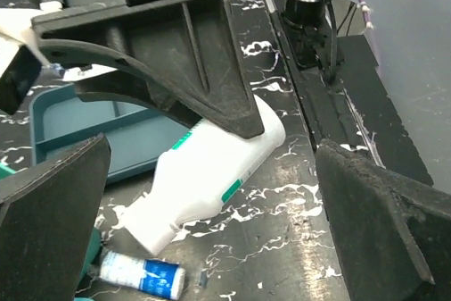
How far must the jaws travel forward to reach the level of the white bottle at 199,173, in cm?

0.7 cm

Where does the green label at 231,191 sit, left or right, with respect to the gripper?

right

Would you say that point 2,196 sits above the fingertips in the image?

no

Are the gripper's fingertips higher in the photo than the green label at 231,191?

yes

